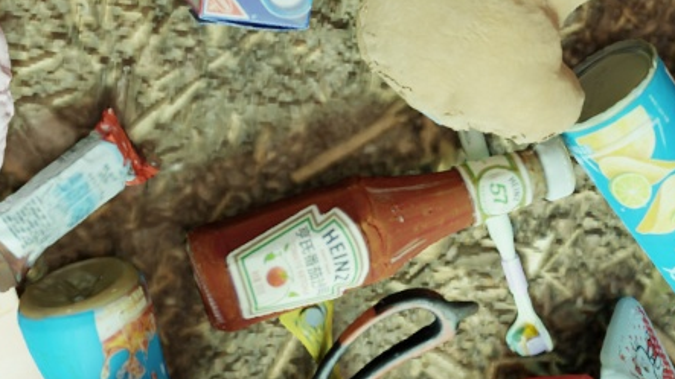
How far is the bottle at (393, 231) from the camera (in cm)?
73.1
